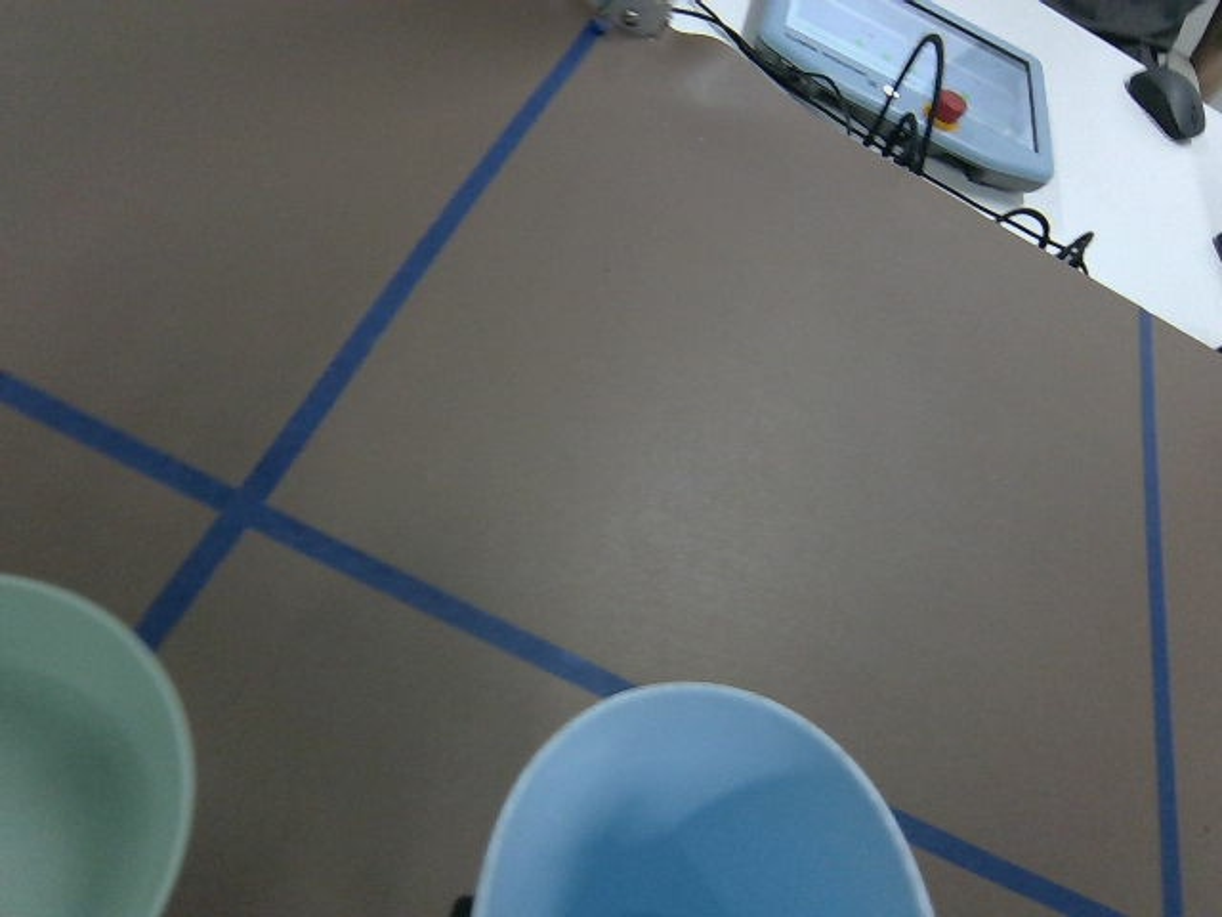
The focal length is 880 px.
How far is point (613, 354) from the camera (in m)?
0.392
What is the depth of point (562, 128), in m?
0.458
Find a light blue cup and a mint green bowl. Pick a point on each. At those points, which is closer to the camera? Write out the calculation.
Light blue cup: at (684, 801), depth: about 18.8 cm
Mint green bowl: at (96, 736), depth: about 23.9 cm
Compare the depths: 18.8 < 23.9
Closer: light blue cup
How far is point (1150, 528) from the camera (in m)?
0.465
